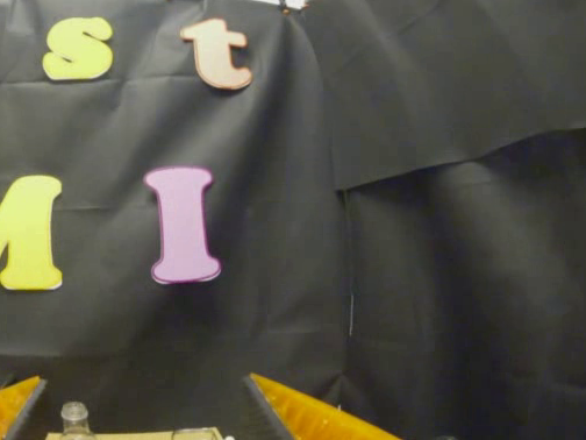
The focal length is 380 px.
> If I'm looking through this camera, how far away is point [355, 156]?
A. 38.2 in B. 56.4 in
A
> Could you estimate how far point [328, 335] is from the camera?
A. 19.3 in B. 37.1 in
B
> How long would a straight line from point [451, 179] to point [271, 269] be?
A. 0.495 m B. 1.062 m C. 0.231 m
A
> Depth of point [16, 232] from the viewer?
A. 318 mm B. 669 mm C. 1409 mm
B
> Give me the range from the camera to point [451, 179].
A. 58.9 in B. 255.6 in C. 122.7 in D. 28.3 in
D
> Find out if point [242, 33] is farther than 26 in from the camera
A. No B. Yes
B
